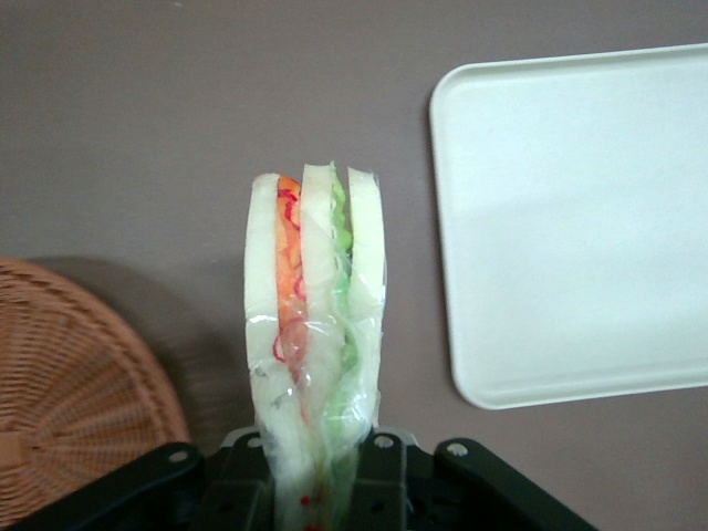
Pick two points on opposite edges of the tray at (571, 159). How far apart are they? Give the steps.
True span ≈ 26.9 cm
Edges: (566, 58), (596, 396)
Apparent span = √((596 − 566)² + (396 − 58)²) = 339 px
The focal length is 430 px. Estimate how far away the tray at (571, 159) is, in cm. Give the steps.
Depth = focal length × true span ÷ apparent span = 430 × 26.9 ÷ 339 = 34.1 cm
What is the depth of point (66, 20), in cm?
32.2
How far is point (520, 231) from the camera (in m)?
0.338
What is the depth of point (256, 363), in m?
0.113
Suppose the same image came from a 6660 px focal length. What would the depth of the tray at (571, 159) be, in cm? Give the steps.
Depth = focal length × true span ÷ apparent span = 6660 × 26.9 ÷ 339 = 528.5 cm
